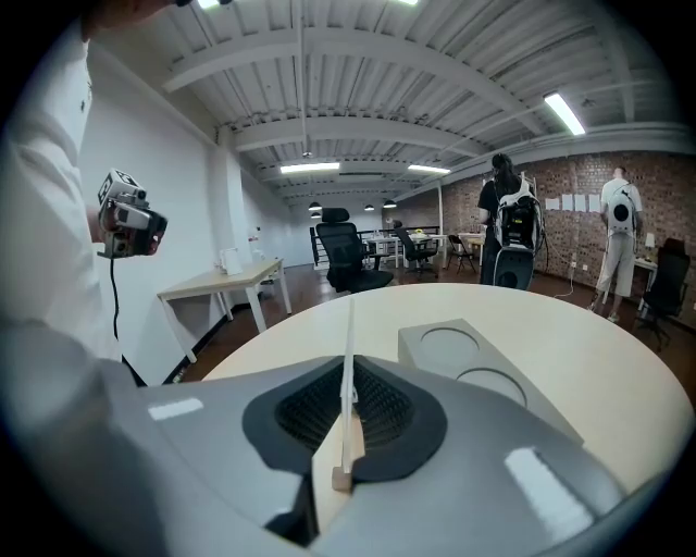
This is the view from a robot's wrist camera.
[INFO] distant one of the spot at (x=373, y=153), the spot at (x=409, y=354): the spot at (x=373, y=153)
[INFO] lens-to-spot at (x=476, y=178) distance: 3.4 metres
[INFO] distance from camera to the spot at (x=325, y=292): 2.9 metres
